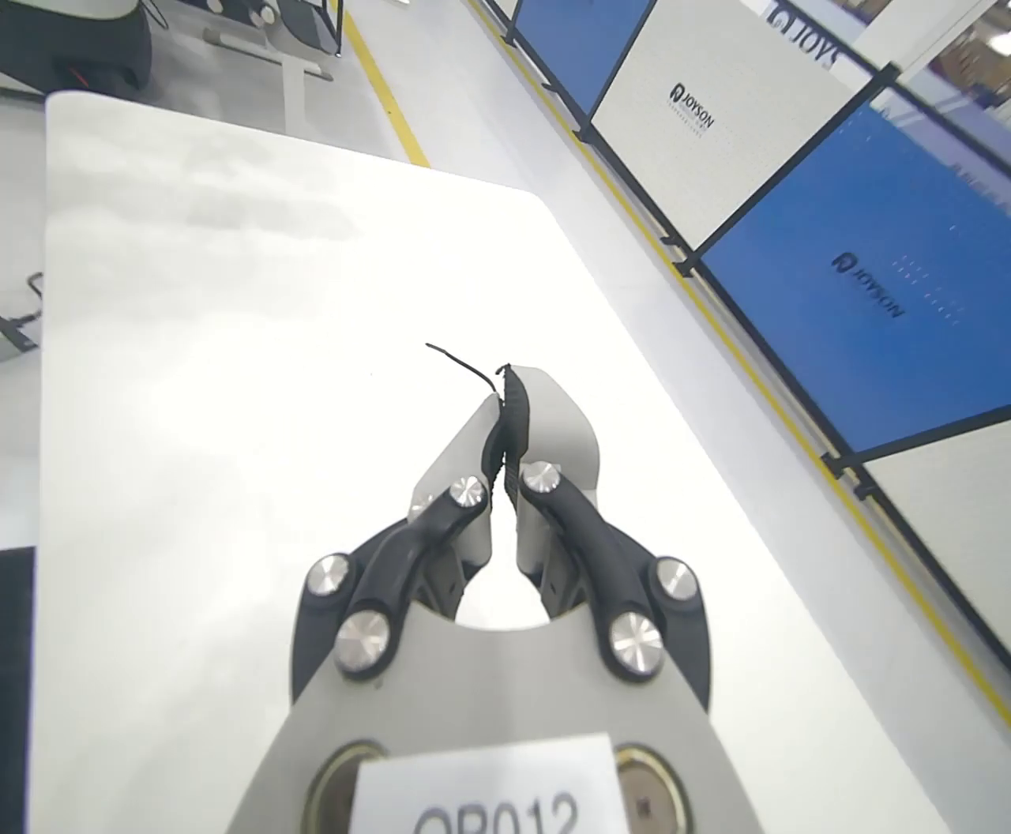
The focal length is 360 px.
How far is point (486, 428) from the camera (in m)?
0.11
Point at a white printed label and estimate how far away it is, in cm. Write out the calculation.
Pixel: (559, 786)
Edge pixels: (357, 783), (618, 783)
Apparent span = 618 - 357 = 261 px
True span: about 3.3 cm
Depth = focal length * true span / apparent span = 360 * 3.3 / 261 = 4.6 cm
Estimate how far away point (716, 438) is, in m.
1.46
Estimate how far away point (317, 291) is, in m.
0.33
